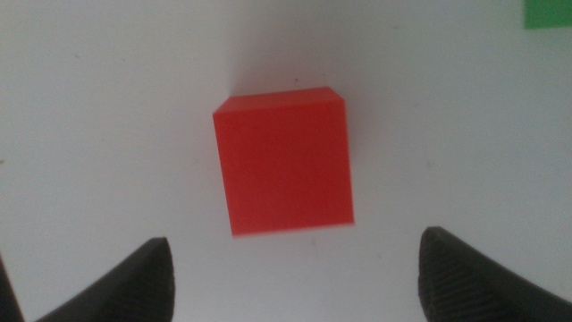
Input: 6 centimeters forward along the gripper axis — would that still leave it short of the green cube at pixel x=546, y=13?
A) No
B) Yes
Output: B)
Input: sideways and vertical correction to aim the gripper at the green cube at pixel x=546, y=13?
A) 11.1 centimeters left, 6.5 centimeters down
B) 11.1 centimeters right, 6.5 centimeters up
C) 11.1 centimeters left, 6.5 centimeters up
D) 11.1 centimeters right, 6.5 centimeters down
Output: B)
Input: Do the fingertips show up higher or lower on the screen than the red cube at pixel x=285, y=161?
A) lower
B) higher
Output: A)
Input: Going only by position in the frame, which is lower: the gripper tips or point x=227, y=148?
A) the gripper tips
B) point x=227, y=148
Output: A)
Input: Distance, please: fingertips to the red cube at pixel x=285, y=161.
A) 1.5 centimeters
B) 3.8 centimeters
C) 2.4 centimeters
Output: B)
